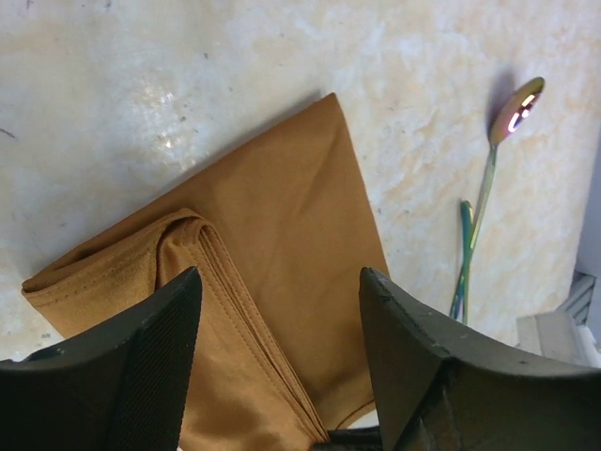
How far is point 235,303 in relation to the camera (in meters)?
0.21

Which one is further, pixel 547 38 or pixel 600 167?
pixel 600 167

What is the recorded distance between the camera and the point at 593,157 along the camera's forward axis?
464 mm

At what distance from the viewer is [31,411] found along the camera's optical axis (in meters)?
0.05

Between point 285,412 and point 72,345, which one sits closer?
point 72,345

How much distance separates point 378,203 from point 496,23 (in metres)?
0.15

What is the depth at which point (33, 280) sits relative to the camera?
0.506ft

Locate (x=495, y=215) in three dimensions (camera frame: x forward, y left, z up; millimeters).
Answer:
(369, -173, 9)

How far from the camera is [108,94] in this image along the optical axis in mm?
155

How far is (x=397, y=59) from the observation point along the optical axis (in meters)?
0.24

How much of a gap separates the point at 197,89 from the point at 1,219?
0.09m

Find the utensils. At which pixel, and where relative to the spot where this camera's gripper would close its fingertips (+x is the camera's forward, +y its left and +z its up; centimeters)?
(477,221), offset (20.1, -15.7, 2.3)

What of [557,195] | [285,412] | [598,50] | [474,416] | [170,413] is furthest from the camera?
[557,195]

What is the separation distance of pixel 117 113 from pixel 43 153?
0.104 feet

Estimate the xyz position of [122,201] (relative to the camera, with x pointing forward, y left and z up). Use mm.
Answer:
(170, 76, 10)

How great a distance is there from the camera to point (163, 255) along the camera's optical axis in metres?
0.18

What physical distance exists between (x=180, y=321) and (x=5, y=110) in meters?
0.10

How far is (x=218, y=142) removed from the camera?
0.620ft
